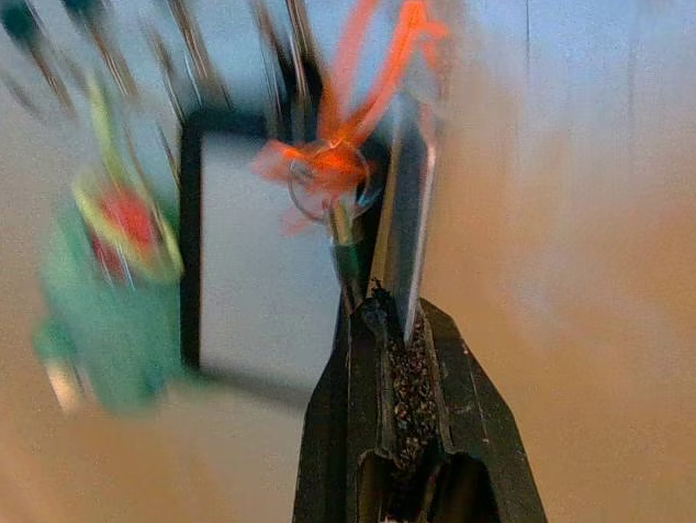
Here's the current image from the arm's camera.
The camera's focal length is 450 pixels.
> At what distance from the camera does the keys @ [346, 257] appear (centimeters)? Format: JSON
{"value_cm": 10.2}
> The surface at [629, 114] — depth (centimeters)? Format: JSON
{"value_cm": 9.7}
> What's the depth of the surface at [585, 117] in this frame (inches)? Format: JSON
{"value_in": 4.0}
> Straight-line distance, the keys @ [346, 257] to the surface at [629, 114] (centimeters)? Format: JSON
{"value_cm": 7.0}
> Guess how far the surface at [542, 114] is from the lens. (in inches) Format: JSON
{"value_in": 4.1}
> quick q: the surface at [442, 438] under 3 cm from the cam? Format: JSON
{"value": false}
